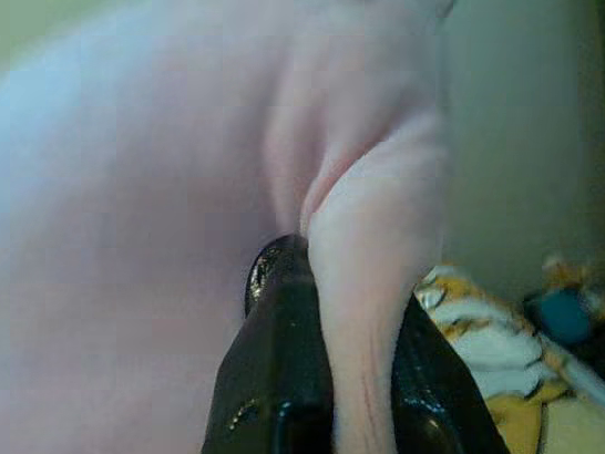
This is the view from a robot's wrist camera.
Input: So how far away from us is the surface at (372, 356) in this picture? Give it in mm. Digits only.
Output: 61
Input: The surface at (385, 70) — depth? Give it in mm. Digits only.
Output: 104
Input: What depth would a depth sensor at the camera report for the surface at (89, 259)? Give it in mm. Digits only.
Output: 99
